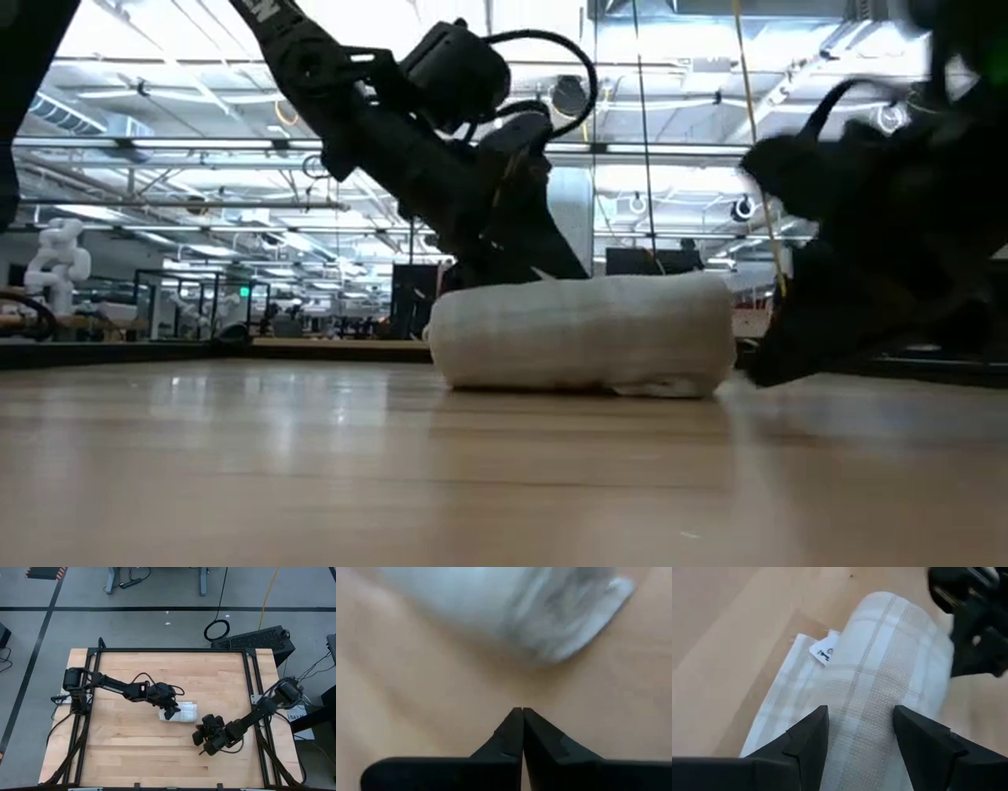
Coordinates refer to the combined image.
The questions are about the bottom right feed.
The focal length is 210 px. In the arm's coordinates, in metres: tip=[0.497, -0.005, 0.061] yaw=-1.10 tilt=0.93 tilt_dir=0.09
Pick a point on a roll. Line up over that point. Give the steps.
Roll: at (892, 662)
Spot straight below the gripper: (859, 719)
Gap right in the picture ≈ 0.019 m
Gap up in the picture ≈ 0.037 m
Picture right, in the arm's axes = (cos(yaw), sin(yaw)) = (cos(-1.10), sin(-1.10)) = (0.454, -0.891)
Picture up, in the arm's axes = (-sin(yaw), cos(yaw)) = (0.891, 0.454)
Move = gap right × picture right + gap up × picture up = 0.019 × (0.454, -0.891) + 0.037 × (0.891, 0.454) = (0.042, 0.000) m
Target = tip + move = (0.497, -0.005) + (0.042, 0.000) = (0.539, -0.005) m
Distance to move = √(0.042² + 0.000²) = 0.042 m
Lined up already (within 0.02 m)? 0.042 ≥ 0.02, so no
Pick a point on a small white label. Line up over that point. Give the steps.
Small white label: at (822, 647)
Spot straight below the gripper: (859, 719)
Gap right in the picture ≈ -0.008 m
Gap up in the picture ≈ 0.079 m
Picture right, in the arm's axes = (cos(yaw), sin(yaw)) = (cos(-1.10), sin(-1.10)) = (0.454, -0.891)
Picture up, in the arm's axes = (-sin(yaw), cos(yaw)) = (0.891, 0.454)
Move = gap right × picture right + gap up × picture up = -0.008 × (0.454, -0.891) + 0.079 × (0.891, 0.454) = (0.067, 0.043) m
Target = tip + move = (0.497, -0.005) + (0.067, 0.043) = (0.564, 0.038) m
Distance to move = √(0.067² + 0.043²) = 0.080 m
Lined up already (within 0.02 m)? 0.080 ≥ 0.02, so no
